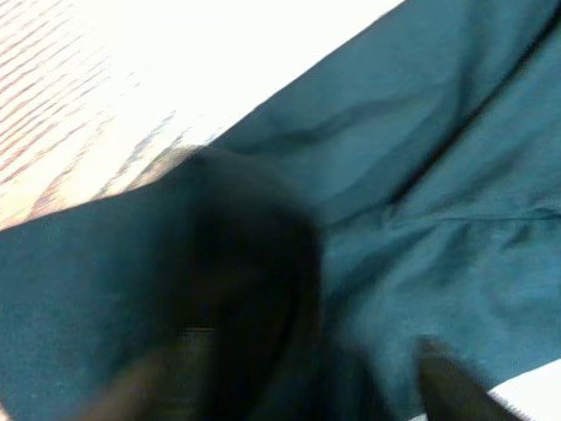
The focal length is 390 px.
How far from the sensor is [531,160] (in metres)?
0.181

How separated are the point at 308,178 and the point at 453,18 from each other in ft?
0.350

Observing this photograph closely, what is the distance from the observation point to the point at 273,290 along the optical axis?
0.189 m

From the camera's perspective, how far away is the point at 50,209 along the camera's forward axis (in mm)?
193

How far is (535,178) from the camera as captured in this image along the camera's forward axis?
17.9cm

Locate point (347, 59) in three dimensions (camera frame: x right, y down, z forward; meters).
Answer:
(0.033, -0.073, 0.186)

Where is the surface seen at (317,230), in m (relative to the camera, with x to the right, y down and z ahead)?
(0.019, 0.010, 0.191)

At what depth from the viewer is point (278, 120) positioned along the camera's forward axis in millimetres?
188

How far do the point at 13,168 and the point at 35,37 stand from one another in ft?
0.198

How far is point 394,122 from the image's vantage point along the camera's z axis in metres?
0.188

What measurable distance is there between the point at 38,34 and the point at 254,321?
16.5cm

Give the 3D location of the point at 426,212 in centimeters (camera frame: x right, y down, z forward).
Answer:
(7.1, 0.1, 18.2)

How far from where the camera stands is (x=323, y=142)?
18.8 centimetres

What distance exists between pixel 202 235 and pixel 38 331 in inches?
3.55

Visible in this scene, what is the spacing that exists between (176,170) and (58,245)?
66 mm

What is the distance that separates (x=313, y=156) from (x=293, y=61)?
0.152 ft

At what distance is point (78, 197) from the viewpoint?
7.57 inches

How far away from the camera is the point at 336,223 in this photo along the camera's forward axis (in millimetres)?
191
